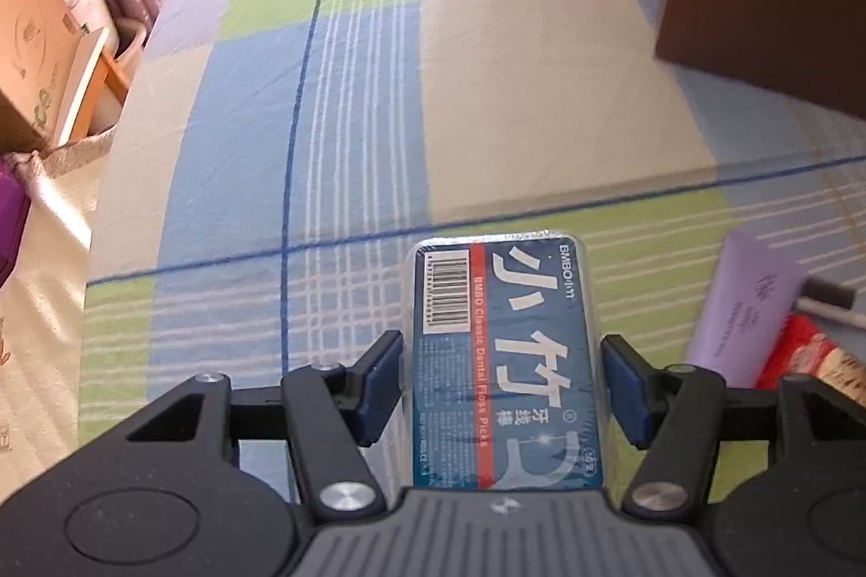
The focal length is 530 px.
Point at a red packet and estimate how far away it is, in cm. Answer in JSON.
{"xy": [802, 350], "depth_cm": 19.4}
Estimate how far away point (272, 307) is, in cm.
22.5
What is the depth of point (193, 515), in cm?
5.0
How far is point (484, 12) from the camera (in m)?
0.33
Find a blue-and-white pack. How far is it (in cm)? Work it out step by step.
Pixel: (505, 395)
Edge pixels: (410, 362), (594, 360)
Size in pixels = sqrt((594 - 410)^2 + (362 - 360)^2) = 184 px
True size ≈ 4.8 cm
Distance = focal length * true size / size in pixels = 530 * 4.8 / 184 = 13.8 cm
